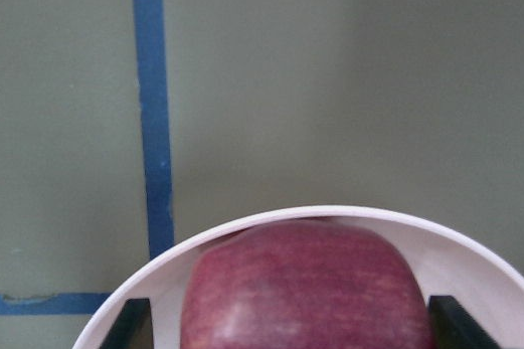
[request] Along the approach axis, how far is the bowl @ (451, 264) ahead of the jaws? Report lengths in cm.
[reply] That'd be 1.5 centimeters.
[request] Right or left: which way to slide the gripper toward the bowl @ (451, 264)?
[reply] Should be right.
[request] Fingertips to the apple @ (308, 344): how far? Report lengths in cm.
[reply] I estimate 5.0 centimeters.
